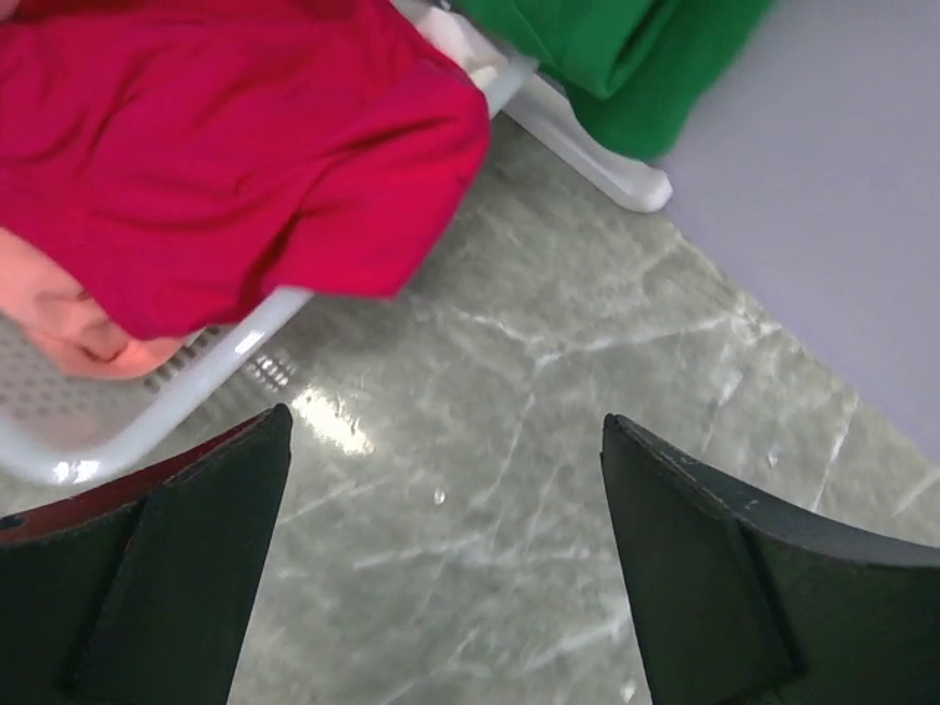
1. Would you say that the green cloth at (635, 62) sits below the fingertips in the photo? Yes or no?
no
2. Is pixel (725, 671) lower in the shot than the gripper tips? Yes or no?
yes
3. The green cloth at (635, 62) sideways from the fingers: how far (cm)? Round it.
right by 8
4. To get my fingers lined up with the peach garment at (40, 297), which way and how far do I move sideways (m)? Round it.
left by 0.22
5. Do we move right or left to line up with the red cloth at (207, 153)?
left
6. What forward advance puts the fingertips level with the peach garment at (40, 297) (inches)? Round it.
5
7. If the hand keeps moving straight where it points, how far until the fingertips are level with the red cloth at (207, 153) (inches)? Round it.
7
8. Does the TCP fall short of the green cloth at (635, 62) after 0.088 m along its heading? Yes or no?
yes
